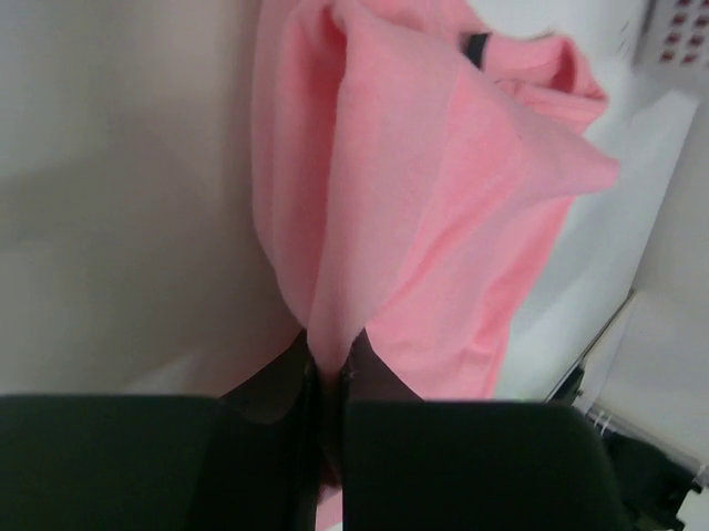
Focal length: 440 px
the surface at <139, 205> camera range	0.107 metres
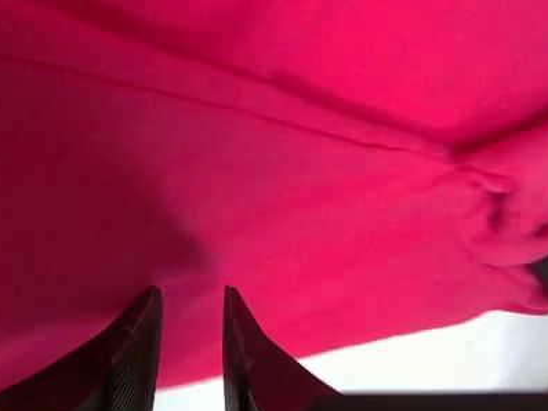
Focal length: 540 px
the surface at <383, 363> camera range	0.300 metres
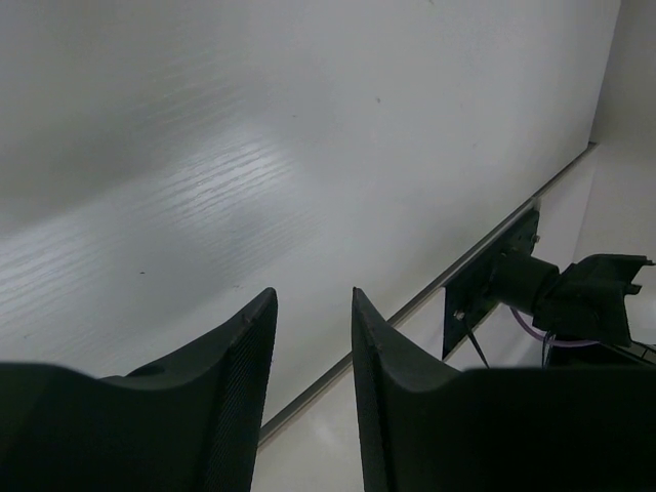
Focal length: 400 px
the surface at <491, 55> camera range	0.327 metres
